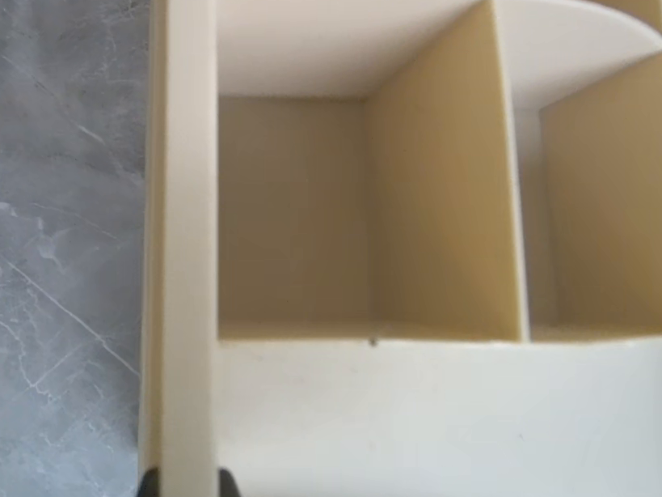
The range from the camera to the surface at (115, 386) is 12.9 in.
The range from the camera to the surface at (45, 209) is 12.6 in.
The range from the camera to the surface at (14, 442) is 12.0 in.
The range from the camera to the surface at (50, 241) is 12.6 in.
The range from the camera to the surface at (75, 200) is 12.9 in.
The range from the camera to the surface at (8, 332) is 12.1 in.
